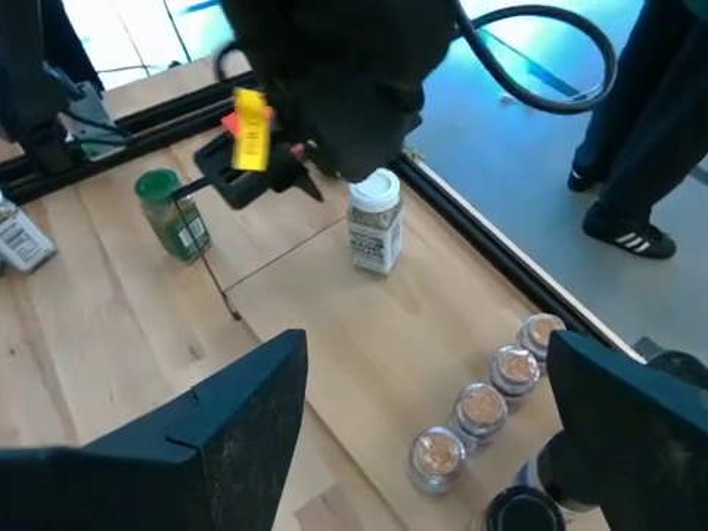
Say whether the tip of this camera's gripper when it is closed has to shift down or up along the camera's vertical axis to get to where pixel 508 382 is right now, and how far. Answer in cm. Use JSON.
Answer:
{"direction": "down", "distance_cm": 7.2}

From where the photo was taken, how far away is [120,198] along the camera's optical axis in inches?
25.14

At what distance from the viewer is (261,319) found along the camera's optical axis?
467 millimetres

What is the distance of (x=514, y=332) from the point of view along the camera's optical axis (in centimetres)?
44.1

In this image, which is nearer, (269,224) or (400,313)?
(400,313)

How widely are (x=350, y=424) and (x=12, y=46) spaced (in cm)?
46.6

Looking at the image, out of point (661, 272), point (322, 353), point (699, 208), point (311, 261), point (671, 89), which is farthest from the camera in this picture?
point (699, 208)

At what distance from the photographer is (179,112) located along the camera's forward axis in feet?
2.38

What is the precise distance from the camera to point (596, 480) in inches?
3.28

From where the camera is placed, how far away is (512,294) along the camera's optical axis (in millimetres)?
520

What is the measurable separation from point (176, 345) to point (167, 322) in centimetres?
3.2

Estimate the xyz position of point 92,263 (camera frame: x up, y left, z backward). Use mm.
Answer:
(2, 305, -575)

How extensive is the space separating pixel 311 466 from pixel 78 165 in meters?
0.51

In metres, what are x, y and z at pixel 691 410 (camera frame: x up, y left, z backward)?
(-0.020, -0.047, -0.063)

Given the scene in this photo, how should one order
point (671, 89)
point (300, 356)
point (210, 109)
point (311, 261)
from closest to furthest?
point (300, 356)
point (311, 261)
point (210, 109)
point (671, 89)

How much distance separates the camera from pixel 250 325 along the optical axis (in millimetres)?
465

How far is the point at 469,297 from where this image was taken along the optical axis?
0.47 meters

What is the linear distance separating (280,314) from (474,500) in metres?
0.24

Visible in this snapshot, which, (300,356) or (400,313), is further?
(400,313)

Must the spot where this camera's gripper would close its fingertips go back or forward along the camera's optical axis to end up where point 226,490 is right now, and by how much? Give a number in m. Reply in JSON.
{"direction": "back", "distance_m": 0.041}

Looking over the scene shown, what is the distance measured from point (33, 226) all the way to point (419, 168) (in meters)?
0.46

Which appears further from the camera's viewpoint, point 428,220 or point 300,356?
point 428,220

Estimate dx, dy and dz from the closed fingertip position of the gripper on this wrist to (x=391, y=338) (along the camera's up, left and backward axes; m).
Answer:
(-0.049, -0.018, -0.338)

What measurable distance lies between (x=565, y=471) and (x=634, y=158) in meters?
1.23

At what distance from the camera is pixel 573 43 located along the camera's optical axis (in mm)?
2302

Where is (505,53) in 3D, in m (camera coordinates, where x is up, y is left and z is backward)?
(1.032, -0.738, -2.275)

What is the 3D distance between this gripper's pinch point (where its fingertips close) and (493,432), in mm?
274
